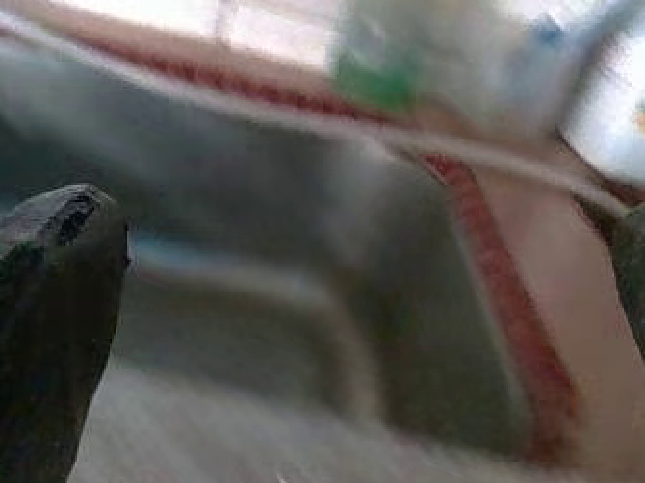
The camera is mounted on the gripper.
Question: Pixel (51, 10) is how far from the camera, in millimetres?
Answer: The distance from the camera to pixel (51, 10) is 520 mm.

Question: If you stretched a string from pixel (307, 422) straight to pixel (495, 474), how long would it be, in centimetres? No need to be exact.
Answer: The segment joining pixel (307, 422) and pixel (495, 474) has a length of 6 cm.

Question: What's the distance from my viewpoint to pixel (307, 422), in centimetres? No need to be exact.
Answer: Pixel (307, 422) lies at roughly 22 cm from the camera.

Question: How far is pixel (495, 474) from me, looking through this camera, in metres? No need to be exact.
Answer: The depth of pixel (495, 474) is 0.23 m.

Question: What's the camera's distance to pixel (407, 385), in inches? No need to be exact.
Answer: Pixel (407, 385) appears at a camera distance of 17 in.

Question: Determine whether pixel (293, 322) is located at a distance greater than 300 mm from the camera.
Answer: yes

